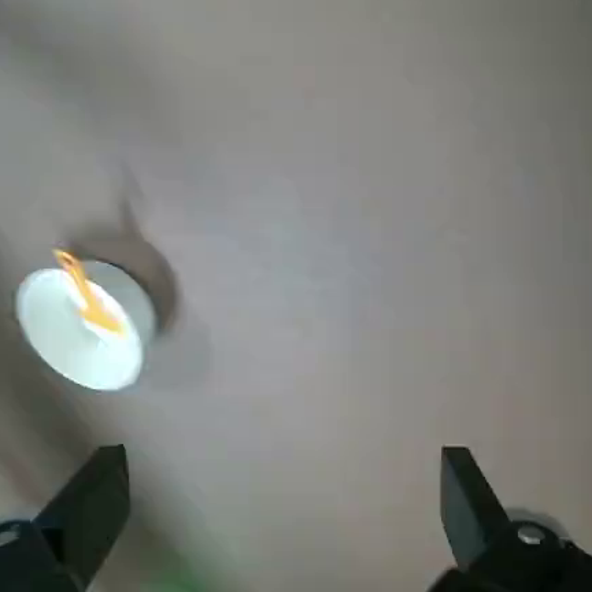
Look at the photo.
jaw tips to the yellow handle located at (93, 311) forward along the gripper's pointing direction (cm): 30.3
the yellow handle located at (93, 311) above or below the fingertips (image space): above
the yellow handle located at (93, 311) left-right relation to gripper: left
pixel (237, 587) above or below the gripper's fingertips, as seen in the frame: below
